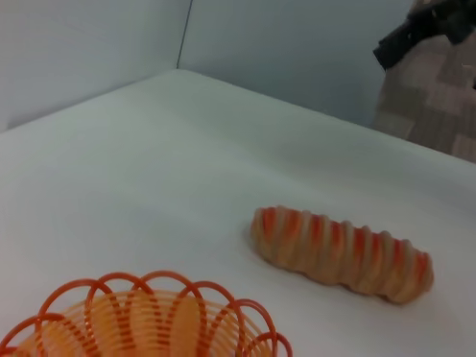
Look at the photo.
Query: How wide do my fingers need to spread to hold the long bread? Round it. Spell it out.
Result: five centimetres
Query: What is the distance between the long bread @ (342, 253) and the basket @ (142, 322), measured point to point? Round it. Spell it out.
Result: eighteen centimetres
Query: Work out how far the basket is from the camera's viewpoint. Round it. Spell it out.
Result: thirty-three centimetres
